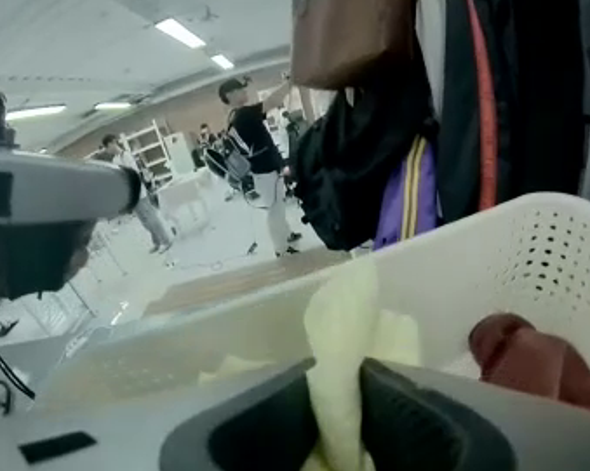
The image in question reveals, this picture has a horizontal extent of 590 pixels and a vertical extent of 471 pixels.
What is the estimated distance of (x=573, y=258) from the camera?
0.409ft

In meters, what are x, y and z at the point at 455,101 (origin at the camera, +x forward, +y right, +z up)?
(0.379, 0.275, 0.240)

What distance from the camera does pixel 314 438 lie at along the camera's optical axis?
0.09 meters

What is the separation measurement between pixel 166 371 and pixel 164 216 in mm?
3923

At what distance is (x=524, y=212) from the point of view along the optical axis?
0.466 feet

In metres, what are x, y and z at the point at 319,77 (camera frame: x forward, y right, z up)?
(0.541, 0.046, 0.359)

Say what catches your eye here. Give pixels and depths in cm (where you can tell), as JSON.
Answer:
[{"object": "pale yellow towel", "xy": [345, 341]}, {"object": "maroon towel", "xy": [545, 365], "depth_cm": 10.9}]

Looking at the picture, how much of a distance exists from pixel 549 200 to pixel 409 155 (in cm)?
45.2

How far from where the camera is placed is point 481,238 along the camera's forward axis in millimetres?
145

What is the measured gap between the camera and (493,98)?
1.048ft

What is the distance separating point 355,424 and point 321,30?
666 millimetres

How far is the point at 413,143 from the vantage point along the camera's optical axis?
53.5 cm

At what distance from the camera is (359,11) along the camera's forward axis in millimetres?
407

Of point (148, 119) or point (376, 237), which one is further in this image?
point (148, 119)

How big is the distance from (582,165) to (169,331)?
513 mm

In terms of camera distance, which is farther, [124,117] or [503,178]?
[124,117]

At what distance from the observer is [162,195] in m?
3.54
